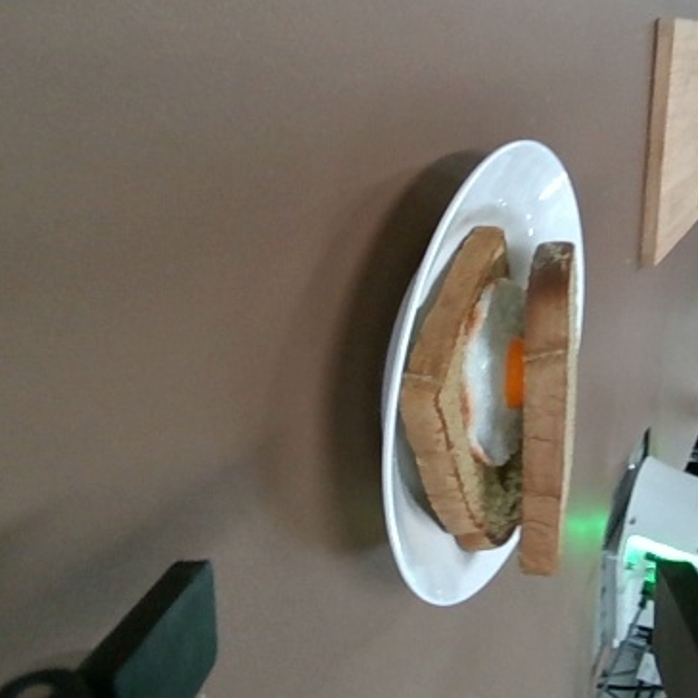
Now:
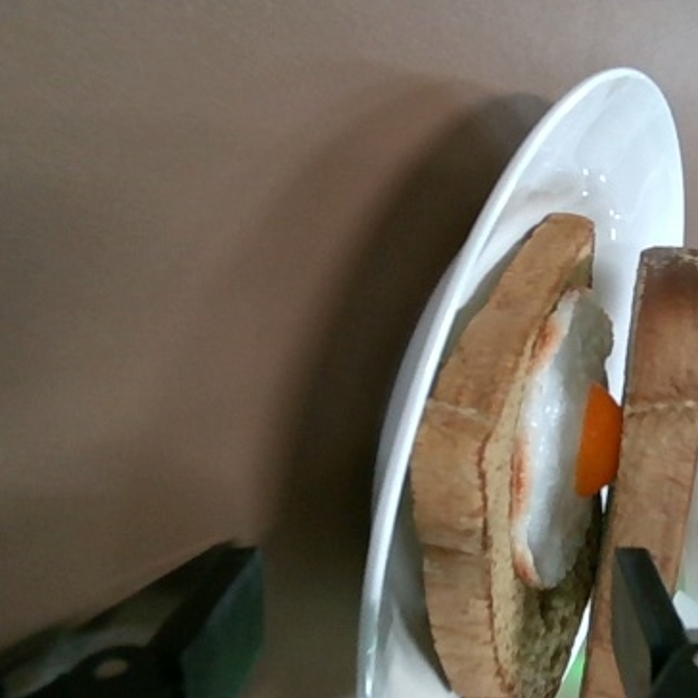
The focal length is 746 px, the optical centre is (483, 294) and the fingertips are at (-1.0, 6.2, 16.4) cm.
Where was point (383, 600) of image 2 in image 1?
[394, 480]
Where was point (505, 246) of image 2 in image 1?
[446, 257]
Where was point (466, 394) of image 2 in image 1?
[426, 366]
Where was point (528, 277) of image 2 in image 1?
[460, 280]
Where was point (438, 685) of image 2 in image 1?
[438, 529]
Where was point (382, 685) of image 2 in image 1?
[402, 531]
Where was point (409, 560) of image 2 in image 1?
[408, 459]
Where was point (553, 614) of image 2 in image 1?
[509, 481]
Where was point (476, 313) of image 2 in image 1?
[429, 311]
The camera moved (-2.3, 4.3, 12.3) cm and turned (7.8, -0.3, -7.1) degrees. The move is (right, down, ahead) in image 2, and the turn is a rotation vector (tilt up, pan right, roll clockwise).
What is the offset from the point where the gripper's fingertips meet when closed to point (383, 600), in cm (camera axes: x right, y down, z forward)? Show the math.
Same point in image 1: (394, 480)
Lens distortion: small, but there's too little parallax to triangulate reliably
Depth by eye ≈ 14.4 cm
Right of the camera = (x - centre x) * depth / focal length = (383 - 483) * 14.4 / 746 = -1.9 cm
Down from the camera = (y - centre y) * depth / focal length = (600 - 294) * 14.4 / 746 = 5.9 cm
From the fingertips = (right, down, depth) - fingertips = (-1.9, 5.9, 14.4) - (-1.0, 6.2, 16.4) = (-0.9, -0.3, -2.0) cm
Is that point where the fingertips would close? yes
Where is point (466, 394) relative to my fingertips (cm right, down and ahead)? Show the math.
Same point in image 1: (426, 366)
Lens distortion: small
Without the rotation = (426, 366) rotated by (-7.8, 0.3, 7.1) degrees = (414, 463)
Parallax in y = 463 - 394 = 69 px
Pixels from centre = 463 - 294 = 169 px
Depth = (focal length * move down - pixels from centre * move ahead) / parallax = (746 * 4.3 - 169 * 12.3) / 69 = (3207.8 - 2078.7) / 69 = 1129.1 / 69 = 16.4 cm
Right of the camera = (x - centre x) * depth / focal length = (466 - 483) * 16.4 / 746 = -0.4 cm
Down from the camera = (y - centre y) * depth / focal length = (394 - 294) * 16.4 / 746 = 2.2 cm
From the fingertips = (right, down, depth) - fingertips = (-0.4, 2.2, 16.4) - (-1.0, 6.2, 16.4) = (0.6, -4.0, 0.0) cm
Is that point where the fingertips would close? no
